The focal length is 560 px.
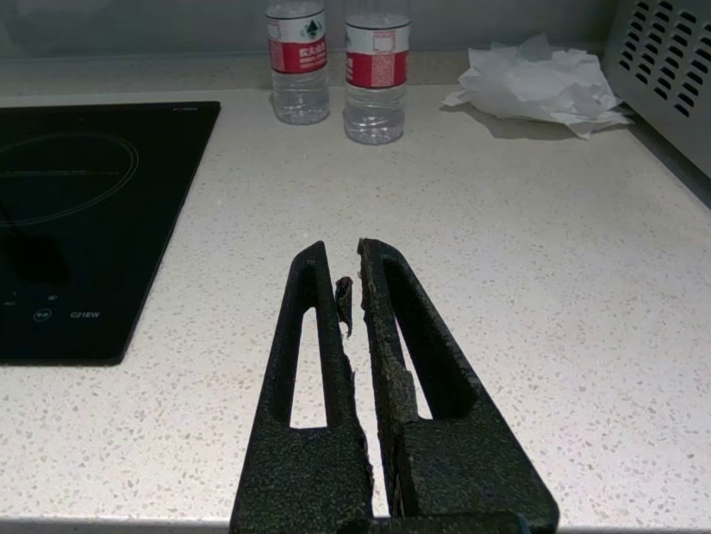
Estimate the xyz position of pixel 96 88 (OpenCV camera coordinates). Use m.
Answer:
(-0.338, -0.232, 0.693)

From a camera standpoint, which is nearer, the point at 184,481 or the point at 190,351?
the point at 184,481

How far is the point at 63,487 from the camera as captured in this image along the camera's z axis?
0.275 meters

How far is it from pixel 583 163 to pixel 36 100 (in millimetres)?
650

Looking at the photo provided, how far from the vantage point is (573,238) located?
1.496 feet

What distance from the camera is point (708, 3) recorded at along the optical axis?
48.7 cm

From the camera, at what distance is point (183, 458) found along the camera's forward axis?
291mm

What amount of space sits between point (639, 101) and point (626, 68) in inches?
1.78

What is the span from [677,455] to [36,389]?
36.7 centimetres

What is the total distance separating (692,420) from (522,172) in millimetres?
282

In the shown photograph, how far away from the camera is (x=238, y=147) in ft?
1.913

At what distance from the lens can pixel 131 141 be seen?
1.911 ft

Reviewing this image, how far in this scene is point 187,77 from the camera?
69.8 centimetres

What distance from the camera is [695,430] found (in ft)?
1.037

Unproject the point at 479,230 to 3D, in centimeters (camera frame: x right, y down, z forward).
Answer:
(10.0, -2.9, 46.3)

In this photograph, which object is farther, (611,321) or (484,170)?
(484,170)

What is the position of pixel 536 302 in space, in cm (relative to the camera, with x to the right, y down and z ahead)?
(12.4, 2.5, 39.5)

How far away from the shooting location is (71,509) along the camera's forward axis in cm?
26.6

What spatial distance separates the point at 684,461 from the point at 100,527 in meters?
0.303

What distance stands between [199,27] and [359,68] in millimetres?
269

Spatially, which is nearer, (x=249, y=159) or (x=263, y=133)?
(x=249, y=159)

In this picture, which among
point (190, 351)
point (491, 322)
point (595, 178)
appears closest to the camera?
point (190, 351)

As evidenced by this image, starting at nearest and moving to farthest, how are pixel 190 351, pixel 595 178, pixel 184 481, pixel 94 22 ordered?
pixel 184 481 → pixel 190 351 → pixel 595 178 → pixel 94 22
